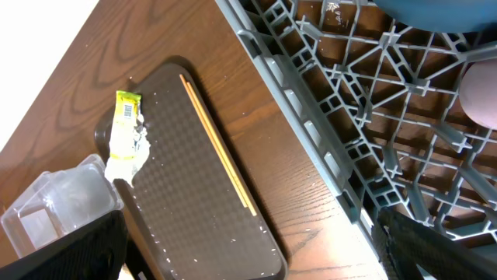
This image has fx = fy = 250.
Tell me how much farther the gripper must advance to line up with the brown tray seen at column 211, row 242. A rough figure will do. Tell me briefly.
About 27 cm.
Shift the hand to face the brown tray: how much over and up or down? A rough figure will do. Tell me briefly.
I'd say 7 cm to the left and 30 cm down.
